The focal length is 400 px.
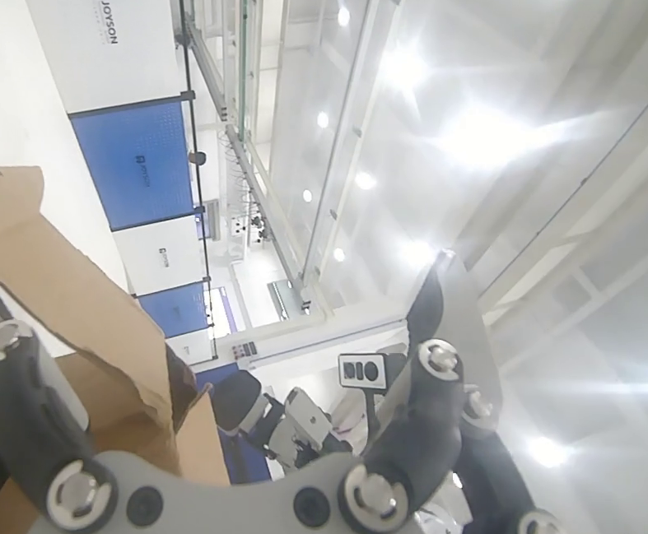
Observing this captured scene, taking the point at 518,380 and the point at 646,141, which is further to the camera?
the point at 518,380

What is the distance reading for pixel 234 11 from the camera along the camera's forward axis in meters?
5.430

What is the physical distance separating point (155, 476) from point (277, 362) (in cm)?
679.5

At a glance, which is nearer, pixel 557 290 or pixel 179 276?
pixel 179 276

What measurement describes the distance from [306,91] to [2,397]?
6.405 meters

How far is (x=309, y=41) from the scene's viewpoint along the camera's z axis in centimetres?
532.6

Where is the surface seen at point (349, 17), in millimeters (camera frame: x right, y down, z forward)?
(337, -2982, 4631)

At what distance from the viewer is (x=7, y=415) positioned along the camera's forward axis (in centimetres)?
5.9

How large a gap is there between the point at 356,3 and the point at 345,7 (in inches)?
7.74

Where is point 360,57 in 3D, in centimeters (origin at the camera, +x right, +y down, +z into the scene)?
(44.8, -248.2, 466.2)

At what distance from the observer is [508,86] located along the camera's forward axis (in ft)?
14.797

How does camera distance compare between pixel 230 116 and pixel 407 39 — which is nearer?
pixel 407 39

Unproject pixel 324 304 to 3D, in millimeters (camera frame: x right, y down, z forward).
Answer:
(3, 632, 7036)

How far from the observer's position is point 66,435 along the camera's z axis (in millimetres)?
63

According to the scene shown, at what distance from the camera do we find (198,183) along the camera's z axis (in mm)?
3743

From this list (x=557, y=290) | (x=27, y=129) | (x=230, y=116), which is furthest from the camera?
(x=230, y=116)

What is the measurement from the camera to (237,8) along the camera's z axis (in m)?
5.315

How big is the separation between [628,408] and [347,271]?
3942 mm

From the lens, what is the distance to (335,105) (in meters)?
5.484

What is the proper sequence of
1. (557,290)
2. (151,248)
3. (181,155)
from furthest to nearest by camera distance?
(557,290) > (151,248) > (181,155)

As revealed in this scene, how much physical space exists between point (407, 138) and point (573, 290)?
2770 millimetres

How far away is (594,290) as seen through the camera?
17.436 feet

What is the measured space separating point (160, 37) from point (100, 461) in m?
3.115
